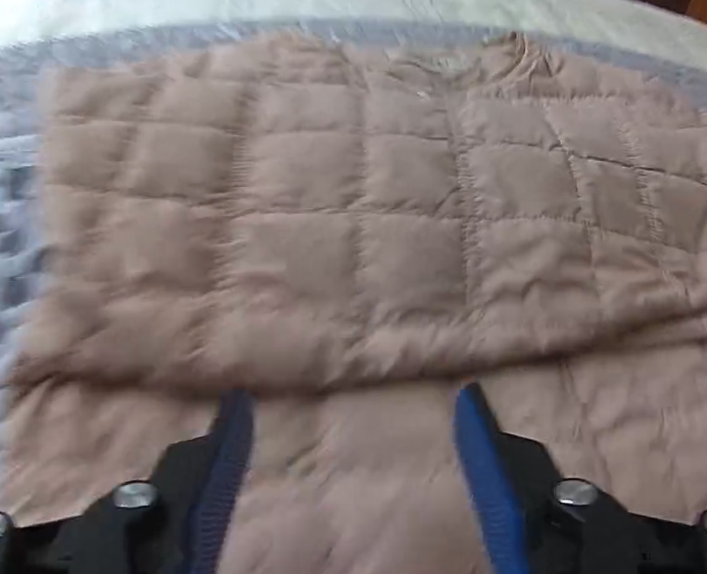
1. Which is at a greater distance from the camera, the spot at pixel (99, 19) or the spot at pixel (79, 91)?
the spot at pixel (99, 19)
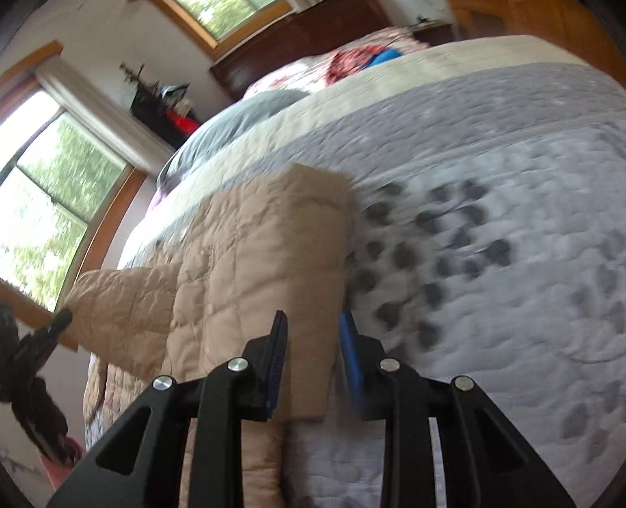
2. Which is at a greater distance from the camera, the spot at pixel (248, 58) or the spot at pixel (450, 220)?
the spot at pixel (248, 58)
